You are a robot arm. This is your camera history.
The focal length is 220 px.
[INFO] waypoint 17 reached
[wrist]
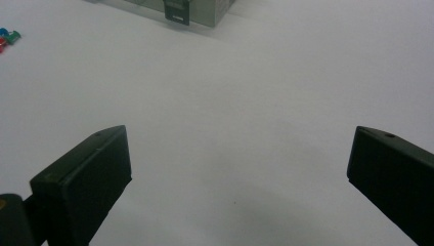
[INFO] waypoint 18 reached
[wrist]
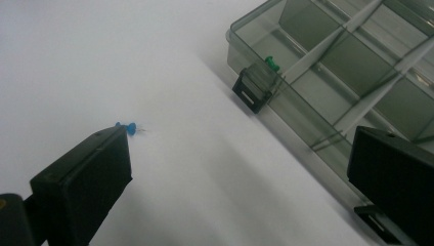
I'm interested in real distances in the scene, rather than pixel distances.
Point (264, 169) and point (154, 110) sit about nine centimetres from each other.
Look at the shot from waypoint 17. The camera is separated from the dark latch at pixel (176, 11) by twenty-two centimetres.
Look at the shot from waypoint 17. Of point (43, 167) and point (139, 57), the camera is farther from point (139, 57).
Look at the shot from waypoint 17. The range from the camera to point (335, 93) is nineteen centimetres.
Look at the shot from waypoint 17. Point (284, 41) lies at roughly twenty-two centimetres from the camera.
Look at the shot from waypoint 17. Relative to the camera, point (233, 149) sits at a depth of sixteen centimetres.
